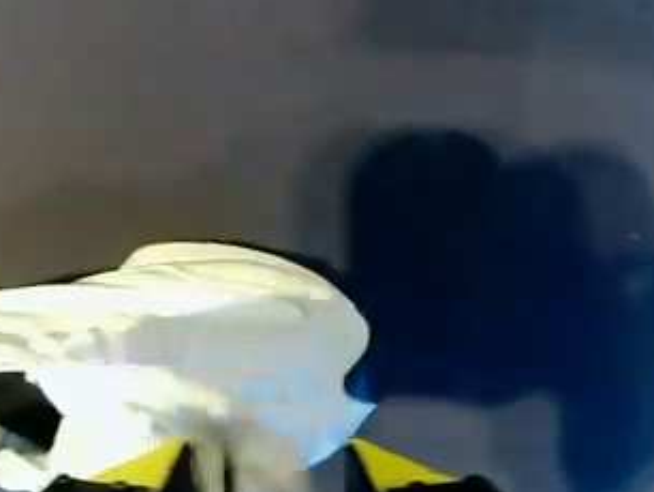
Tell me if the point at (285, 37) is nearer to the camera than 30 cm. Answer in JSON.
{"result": true}
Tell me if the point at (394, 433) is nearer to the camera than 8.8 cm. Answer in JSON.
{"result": false}
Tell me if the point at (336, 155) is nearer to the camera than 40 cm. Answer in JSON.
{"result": true}
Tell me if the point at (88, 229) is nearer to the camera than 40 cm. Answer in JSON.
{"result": true}
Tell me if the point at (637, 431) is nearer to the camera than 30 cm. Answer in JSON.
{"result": true}
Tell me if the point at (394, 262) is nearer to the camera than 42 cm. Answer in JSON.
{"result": true}
